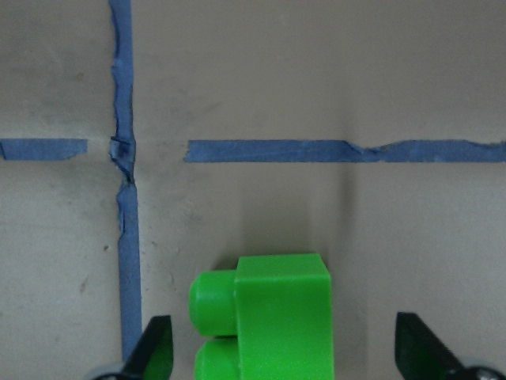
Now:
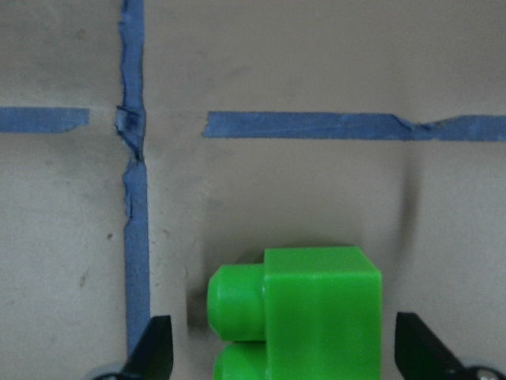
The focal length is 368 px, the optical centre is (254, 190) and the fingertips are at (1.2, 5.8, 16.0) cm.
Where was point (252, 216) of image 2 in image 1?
[227, 228]
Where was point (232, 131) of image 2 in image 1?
[209, 157]
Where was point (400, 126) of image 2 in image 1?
[351, 150]
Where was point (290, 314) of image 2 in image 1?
[256, 312]
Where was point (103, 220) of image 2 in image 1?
[100, 234]
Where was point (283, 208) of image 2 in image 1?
[253, 221]
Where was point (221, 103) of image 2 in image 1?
[200, 133]
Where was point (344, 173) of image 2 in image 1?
[304, 191]
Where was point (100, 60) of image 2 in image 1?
[96, 98]
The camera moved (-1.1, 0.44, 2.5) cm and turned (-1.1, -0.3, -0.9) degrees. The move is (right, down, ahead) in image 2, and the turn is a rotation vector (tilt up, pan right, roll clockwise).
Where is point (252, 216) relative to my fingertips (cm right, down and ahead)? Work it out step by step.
Same point in image 1: (227, 228)
Lens distortion: small
With the camera's turn undone = (227, 228) rotated by (1.1, 0.3, 0.9) degrees = (228, 220)
Parallax in x = 228 − 252 = -24 px
Pixels from centre = 228 − 254 = -26 px
Depth = (focal length × move right − pixels from centre × move ahead) / parallax = (368 × (-1.1) − (-26) × 2.5) / (-24) = (-404.8 − (-65)) / (-24) = -339.8 / (-24) = 14.2 cm
Right of the camera = (x − centre x) × depth / focal length = (252 − 254) × 14.2 / 368 = -0.1 cm
Down from the camera = (y − centre y) × depth / focal length = (216 − 190) × 14.2 / 368 = 1.0 cm
Offset = (right, down, depth) − fingertips = (-0.1, 1.0, 14.2) − (1.2, 5.8, 16.0) = (-1.3, -4.8, -1.8) cm
Is that point where the fingertips would close? no
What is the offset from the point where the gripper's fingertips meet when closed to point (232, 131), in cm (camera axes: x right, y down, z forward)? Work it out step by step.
Same point in image 1: (209, 157)
Lens distortion: small
With the camera's turn undone = (209, 157) rotated by (1.1, 0.3, 0.9) degrees = (211, 149)
Parallax in x = 211 − 232 = -21 px
Pixels from centre = 211 − 254 = -43 px
Depth = (focal length × move right − pixels from centre × move ahead) / parallax = (368 × (-1.1) − (-43) × 2.5) / (-21) = (-404.8 − (-107.5)) / (-21) = -297.3 / (-21) = 14.2 cm
Right of the camera = (x − centre x) × depth / focal length = (232 − 254) × 14.2 / 368 = -0.8 cm
Down from the camera = (y − centre y) × depth / focal length = (131 − 190) × 14.2 / 368 = -2.3 cm
Offset = (right, down, depth) − fingertips = (-0.8, -2.3, 14.2) − (1.2, 5.8, 16.0) = (-2.0, -8.1, -1.8) cm
Is that point where the fingertips would close? no
